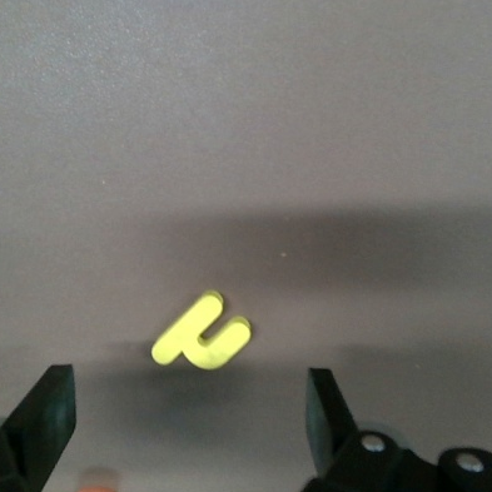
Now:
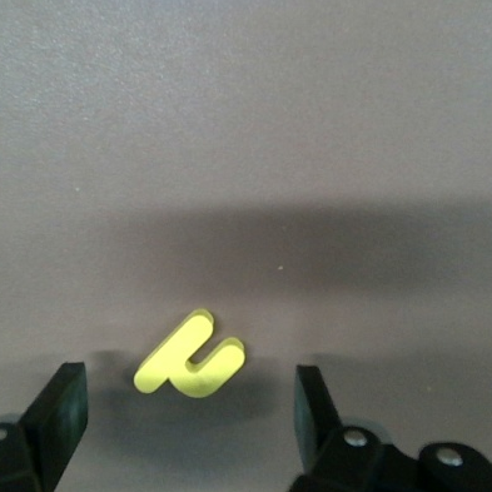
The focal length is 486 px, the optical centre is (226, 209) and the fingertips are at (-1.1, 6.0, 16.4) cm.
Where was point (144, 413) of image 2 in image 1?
[159, 383]
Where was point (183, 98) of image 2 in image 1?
[198, 102]
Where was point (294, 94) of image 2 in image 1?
[297, 99]
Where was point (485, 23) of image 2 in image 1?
[471, 35]
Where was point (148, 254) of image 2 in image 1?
[165, 240]
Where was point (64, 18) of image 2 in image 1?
[94, 30]
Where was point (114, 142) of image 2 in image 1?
[136, 140]
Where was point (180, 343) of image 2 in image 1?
[193, 320]
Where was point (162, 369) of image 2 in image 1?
[176, 343]
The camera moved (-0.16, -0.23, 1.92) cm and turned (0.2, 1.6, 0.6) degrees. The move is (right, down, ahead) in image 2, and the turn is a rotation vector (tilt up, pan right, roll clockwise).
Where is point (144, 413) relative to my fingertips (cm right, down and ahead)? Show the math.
Same point in image 1: (159, 383)
Lens distortion: small
Corrected for the turn = (159, 383) rotated by (-0.2, -1.6, -0.6) degrees = (147, 386)
Disparity in y = 386 − 413 = -27 px
Pixels from centre = 386 − 209 = 177 px
Depth = (focal length × move down − pixels from centre × move ahead) ÷ disparity = (486 × (-0.23) − 177 × 1.92) ÷ (-27) = (-111.78 − 339.84) ÷ (-27) = -451.62 ÷ (-27) = 16.7 cm
Right of the camera = (x − centre x) × depth ÷ focal length = (144 − 226) × 16.7 ÷ 486 = -2.8 cm
Down from the camera = (y − centre y) × depth ÷ focal length = (413 − 209) × 16.7 ÷ 486 = 7.0 cm
Offset = (right, down, depth) − fingertips = (-2.8, 7.0, 16.7) − (-1.1, 6.0, 16.4) = (-1.7, 1.0, 0.3) cm
Between the fingers? maybe
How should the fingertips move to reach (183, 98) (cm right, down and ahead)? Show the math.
Same point in image 1: (198, 102)
Lens distortion: small
Corrected for the turn = (198, 102) rotated by (-0.2, -1.6, -0.6) degrees = (183, 104)
Disparity in y = 104 − 98 = 6 px, too small to triangulate
Estimated depth ≈ 15.6 cm
Right of the camera = (x − centre x) × depth ÷ focal length = (183 − 226) × 15.6 ÷ 486 = -1.4 cm
Down from the camera = (y − centre y) × depth ÷ focal length = (98 − 209) × 15.6 ÷ 486 = -3.6 cm
Offset = (right, down, depth) − fingertips = (-1.4, -3.6, 15.6) − (-1.1, 6.0, 16.4) = (-0.3, -9.6, -0.8) cm
Between the fingers? no
